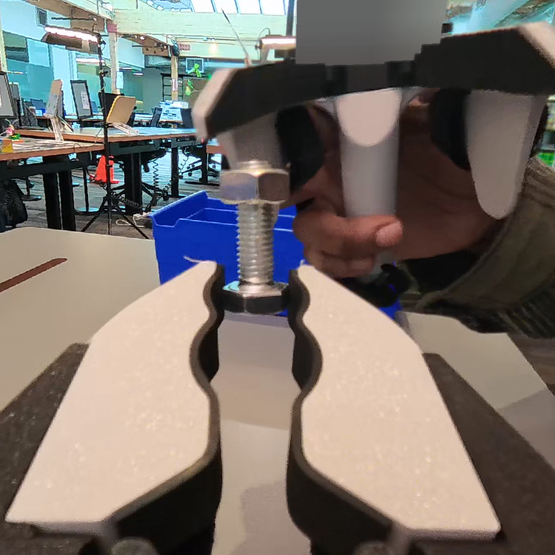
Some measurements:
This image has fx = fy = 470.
Of point (244, 404) and point (330, 238), which sits deeper in the scene? point (244, 404)
How distant is point (244, 404) from point (158, 305) (mm)? Just the number. 266
Estimate the distance from the camera to point (307, 386). In mm, please. Just the number. 97
